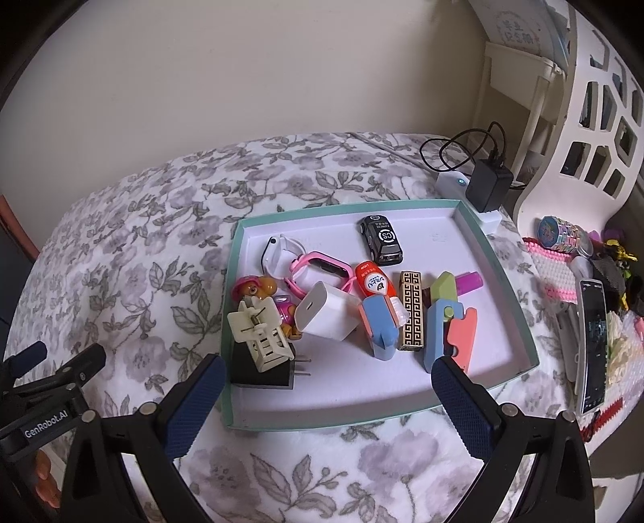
Which of the black plug adapter or the black toy car could be slid right, as the camera sees it, without getting any closer to the other? the black plug adapter
If you cut the photo vertically between the black toy car and the black plug adapter, would the black plug adapter be on the left-hand piece? no
